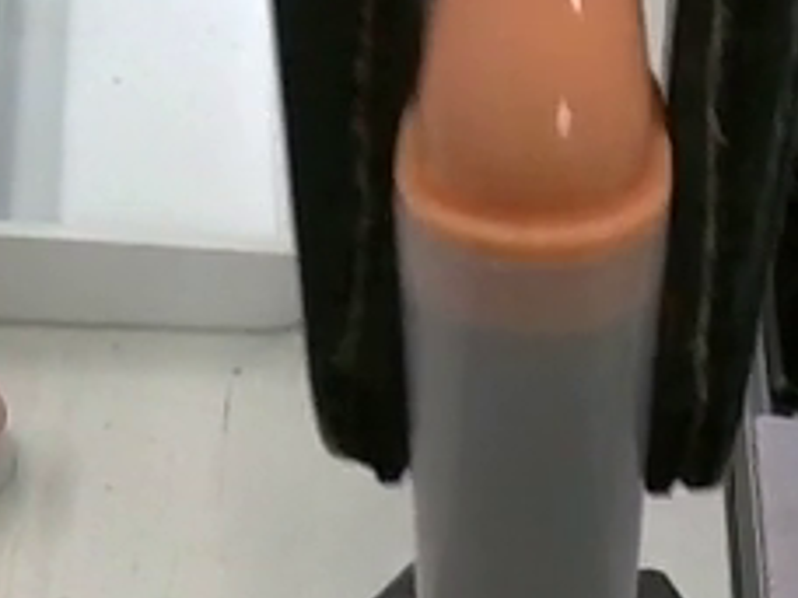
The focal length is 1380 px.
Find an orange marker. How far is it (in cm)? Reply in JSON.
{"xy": [533, 152], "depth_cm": 6.7}
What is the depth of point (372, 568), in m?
0.392
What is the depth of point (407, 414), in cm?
8.3
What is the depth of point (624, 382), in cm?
7.8
